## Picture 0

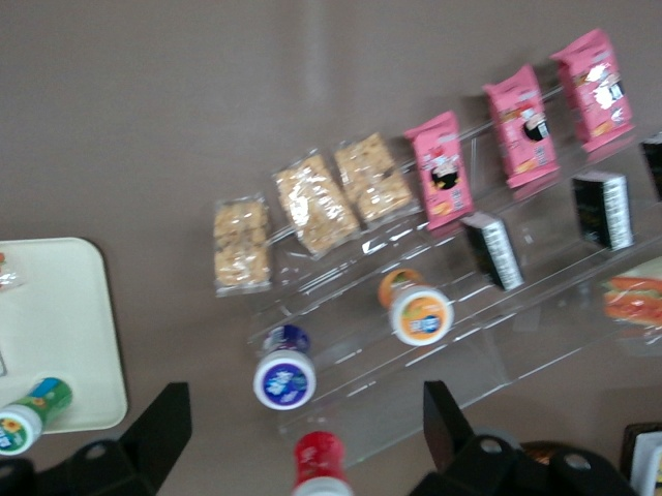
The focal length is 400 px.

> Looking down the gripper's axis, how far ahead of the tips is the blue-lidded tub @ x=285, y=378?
20.4 cm.
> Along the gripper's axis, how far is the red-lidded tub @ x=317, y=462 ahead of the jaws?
19.0 cm.
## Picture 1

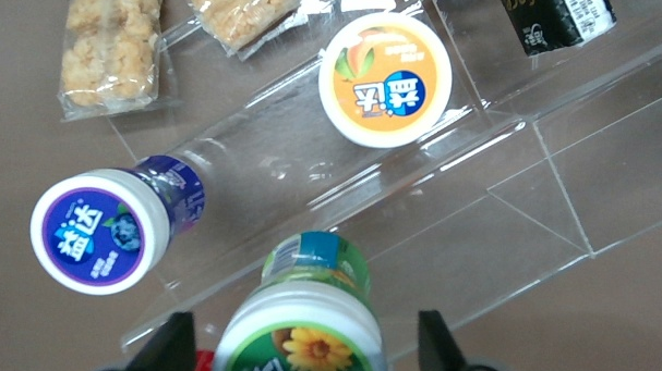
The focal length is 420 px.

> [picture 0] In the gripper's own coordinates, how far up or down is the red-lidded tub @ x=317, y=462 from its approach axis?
Down 17.0 cm.
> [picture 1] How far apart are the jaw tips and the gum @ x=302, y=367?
3.3 cm.
